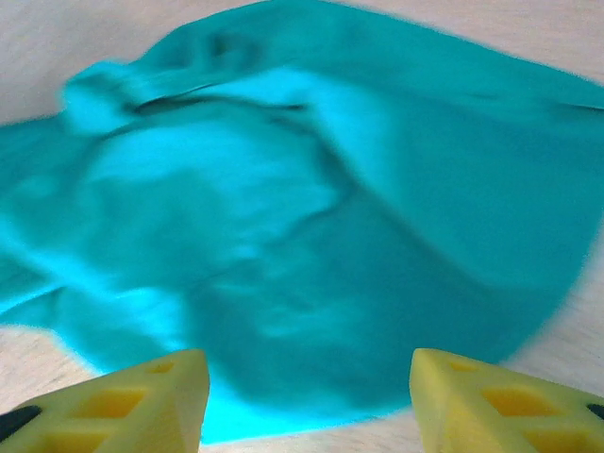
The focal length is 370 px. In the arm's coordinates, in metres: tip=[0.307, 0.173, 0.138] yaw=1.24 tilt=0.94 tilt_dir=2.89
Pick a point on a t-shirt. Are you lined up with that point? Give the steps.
T-shirt: pixel (312, 207)
Where the gripper would land if lowered vertically: (332, 392)
Offset right in the picture: about -0.006 m
Offset up in the picture: about 0.101 m
Picture right, in the arm's axes = (cos(yaw), sin(yaw)) = (cos(1.24), sin(1.24)) = (0.325, 0.946)
Picture up, in the arm's axes = (-sin(yaw), cos(yaw)) = (-0.946, 0.325)
Move = offset right * picture right + offset up * picture up = -0.006 * (0.325, 0.946) + 0.101 * (-0.946, 0.325) = (-0.097, 0.027) m
Goal = tip + move = (0.307, 0.173) + (-0.097, 0.027) = (0.210, 0.200) m
Distance to move = sqrt((-0.097)^2 + 0.027^2) = 0.101 m
Lined up (within 0.02 m)? 0.101 >= 0.02, so no
